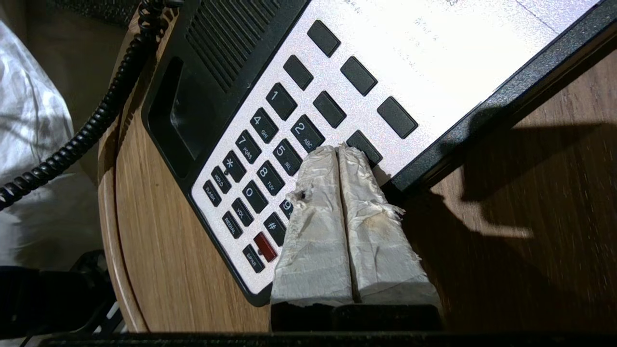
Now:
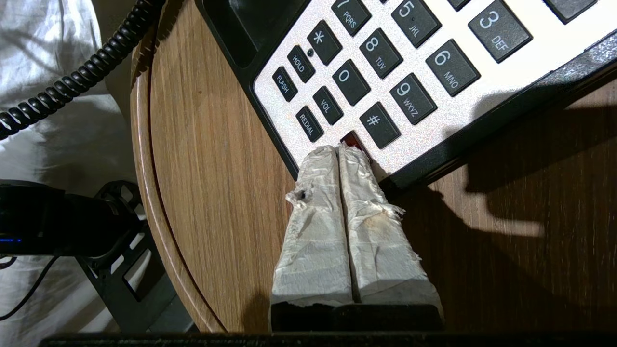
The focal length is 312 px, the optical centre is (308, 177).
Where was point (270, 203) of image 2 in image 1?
[220, 279]
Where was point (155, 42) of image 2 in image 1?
[117, 142]
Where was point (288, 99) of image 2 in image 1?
[215, 205]
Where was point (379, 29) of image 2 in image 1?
[268, 162]
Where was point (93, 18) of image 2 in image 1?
[66, 111]
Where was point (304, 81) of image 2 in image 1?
[225, 193]
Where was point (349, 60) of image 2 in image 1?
[252, 182]
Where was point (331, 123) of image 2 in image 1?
[246, 226]
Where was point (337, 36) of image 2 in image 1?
[243, 163]
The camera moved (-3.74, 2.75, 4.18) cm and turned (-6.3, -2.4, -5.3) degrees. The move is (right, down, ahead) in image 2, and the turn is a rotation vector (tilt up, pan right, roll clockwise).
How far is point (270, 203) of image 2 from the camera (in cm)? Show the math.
In image 1: (220, 279)
Lens distortion: small
With the camera's turn undone = (220, 279) rotated by (6.3, 2.4, 5.3) degrees = (229, 234)
Shift in x = 229 - 270 = -41 px
Pixels from centre = 229 - 308 = -79 px
Depth = (focal length * move right - pixels from centre * move ahead) / shift = (312 * (-3.74) - (-79) * 4.18) / (-41) = (-1166.88 - (-330.22)) / (-41) = -836.66 / (-41) = 20.4 cm
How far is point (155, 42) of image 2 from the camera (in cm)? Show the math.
In image 1: (117, 142)
Lens distortion: small
With the camera's turn undone = (117, 142) rotated by (6.3, 2.4, 5.3) degrees = (136, 91)
Shift in y = 91 - 42 = 49 px
Pixels from centre = 91 - 177 = -86 px
Depth = (focal length * move down - pixels from centre * move ahead) / shift = (312 * 2.75 - (-86) * 4.18) / 49 = (858 - (-359.48)) / 49 = 1217.48 / 49 = 24.8 cm
